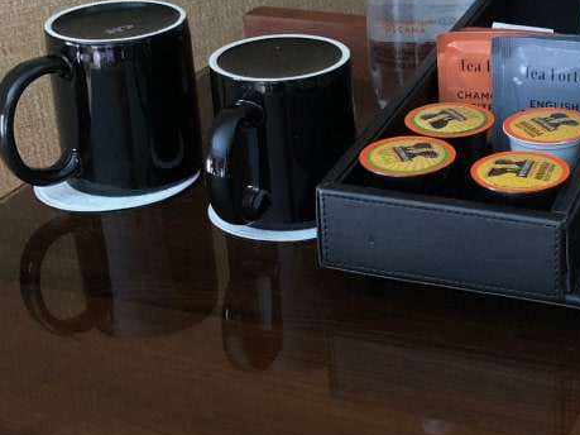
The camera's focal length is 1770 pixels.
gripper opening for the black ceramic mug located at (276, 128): 0.068 m
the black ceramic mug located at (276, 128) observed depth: 0.870 m
